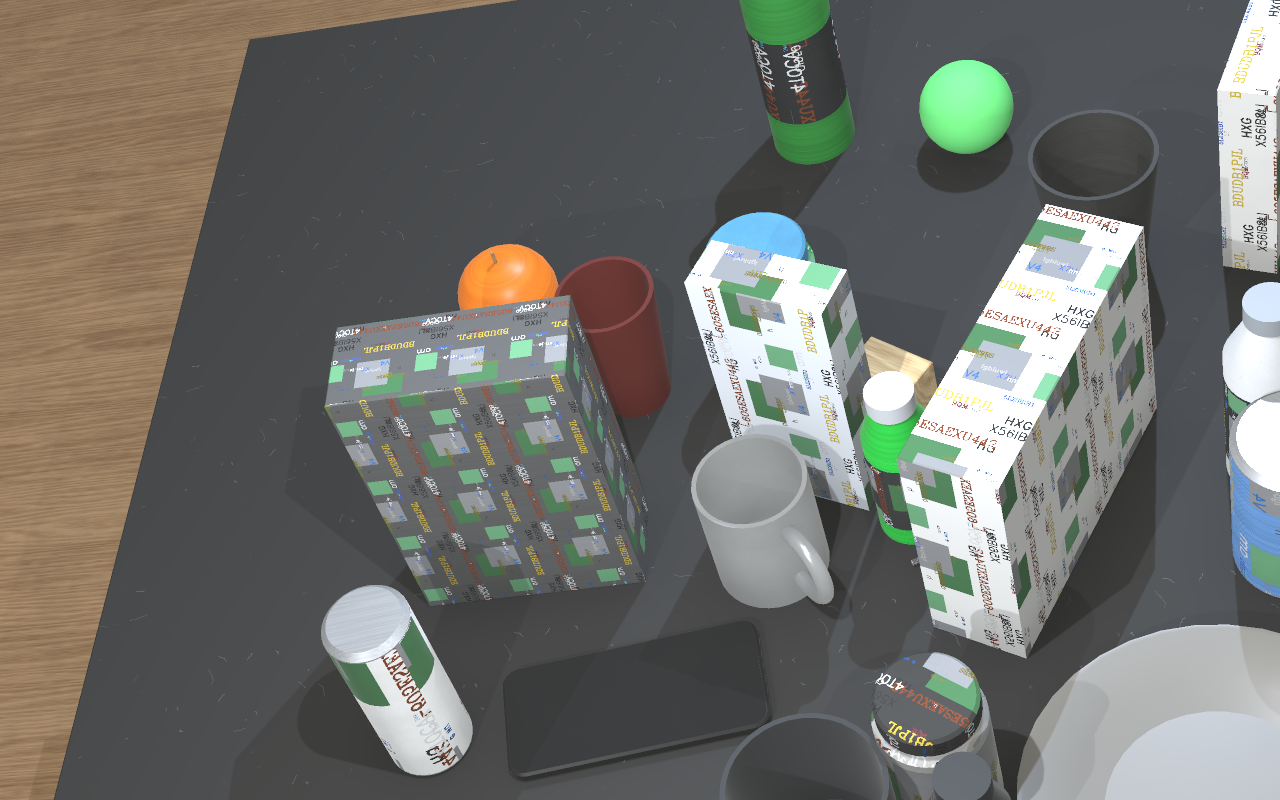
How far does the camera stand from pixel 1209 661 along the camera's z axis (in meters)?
1.21

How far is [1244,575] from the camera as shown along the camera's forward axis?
4.103ft

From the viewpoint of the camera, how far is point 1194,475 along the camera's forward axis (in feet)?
4.30

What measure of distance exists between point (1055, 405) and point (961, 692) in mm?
170

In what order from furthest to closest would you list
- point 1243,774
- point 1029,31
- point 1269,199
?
point 1029,31 → point 1269,199 → point 1243,774

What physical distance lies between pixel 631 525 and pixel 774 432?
106mm

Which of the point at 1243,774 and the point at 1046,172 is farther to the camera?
the point at 1046,172

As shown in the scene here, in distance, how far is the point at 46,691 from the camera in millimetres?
2444

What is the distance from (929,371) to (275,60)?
0.70 metres

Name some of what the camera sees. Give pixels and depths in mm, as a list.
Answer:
- phone (635, 700): 1289 mm
- box (787, 358): 1260 mm

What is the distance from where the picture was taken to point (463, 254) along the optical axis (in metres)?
1.58

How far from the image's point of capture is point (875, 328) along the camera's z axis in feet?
4.74

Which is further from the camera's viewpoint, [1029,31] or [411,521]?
[1029,31]

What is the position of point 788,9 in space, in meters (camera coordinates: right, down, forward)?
(0.101, -0.265, 1.455)

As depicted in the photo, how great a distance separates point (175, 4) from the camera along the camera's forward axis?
10.645ft

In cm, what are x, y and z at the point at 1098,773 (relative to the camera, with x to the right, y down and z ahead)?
(25.5, 20.7, 119.1)

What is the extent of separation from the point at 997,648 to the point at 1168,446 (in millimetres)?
179

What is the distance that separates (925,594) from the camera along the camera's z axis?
130.0cm
